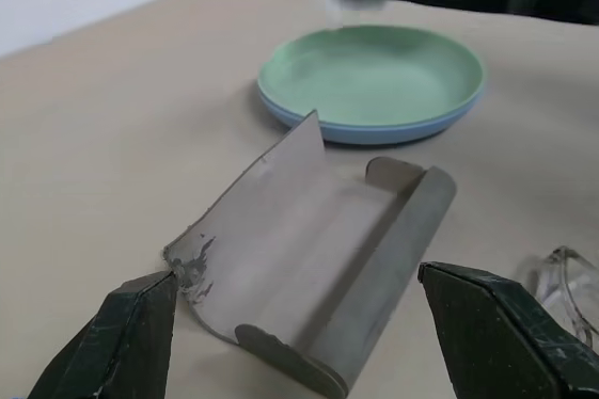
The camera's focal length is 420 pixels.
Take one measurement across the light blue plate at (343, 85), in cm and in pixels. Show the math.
Physical size ≈ 16.8 cm
Opposite edges: (258, 85), (483, 85)
Size in the image = 483 - 258 = 225 px
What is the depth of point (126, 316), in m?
0.072
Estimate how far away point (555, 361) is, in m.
0.061
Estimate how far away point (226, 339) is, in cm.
19.1
